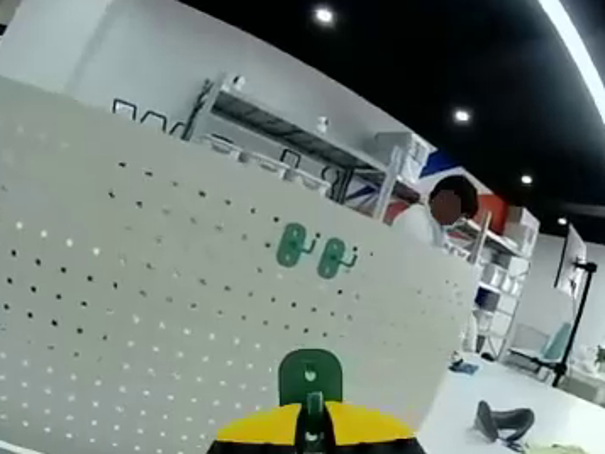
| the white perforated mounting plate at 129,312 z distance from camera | 12 inches. |
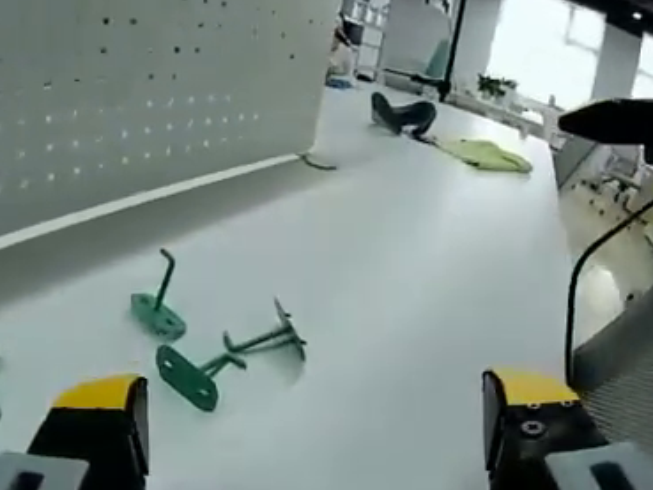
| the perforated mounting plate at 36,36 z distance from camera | 7 inches. |
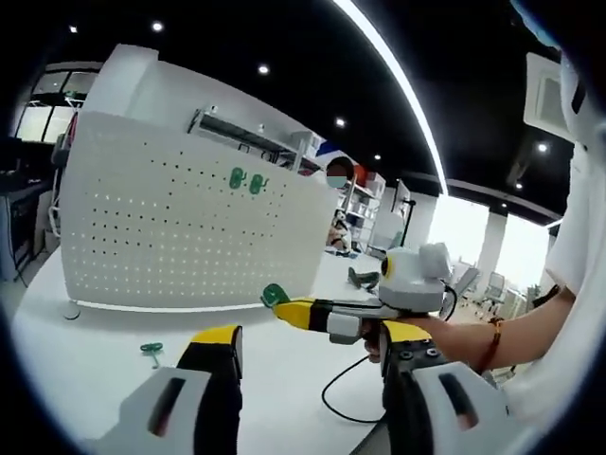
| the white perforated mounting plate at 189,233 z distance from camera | 14 inches. |
